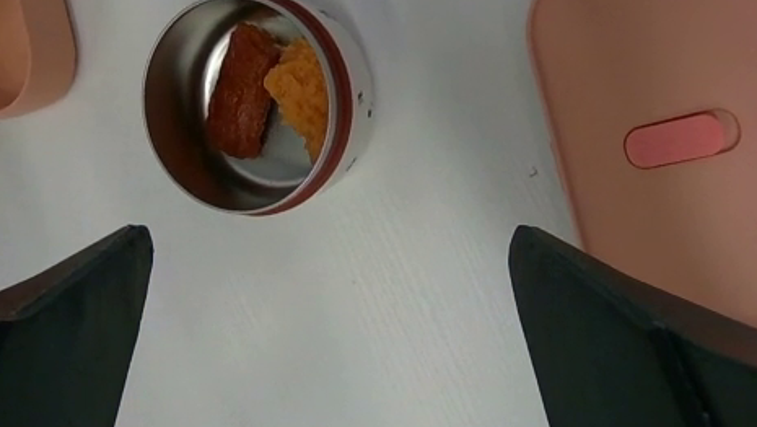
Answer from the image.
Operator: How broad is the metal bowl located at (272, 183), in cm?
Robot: 12.0 cm.
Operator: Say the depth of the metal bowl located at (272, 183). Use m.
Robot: 0.366 m.
